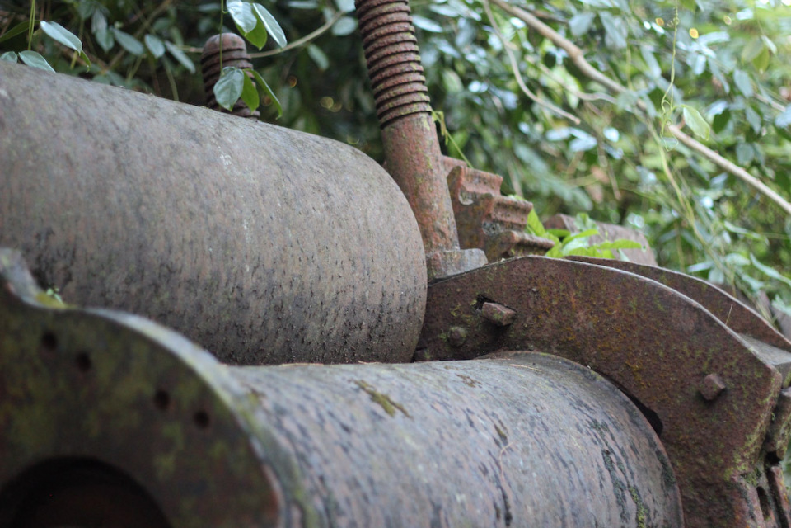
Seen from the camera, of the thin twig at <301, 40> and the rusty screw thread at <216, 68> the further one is the thin twig.
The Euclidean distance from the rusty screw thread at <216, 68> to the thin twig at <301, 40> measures 0.5 meters.
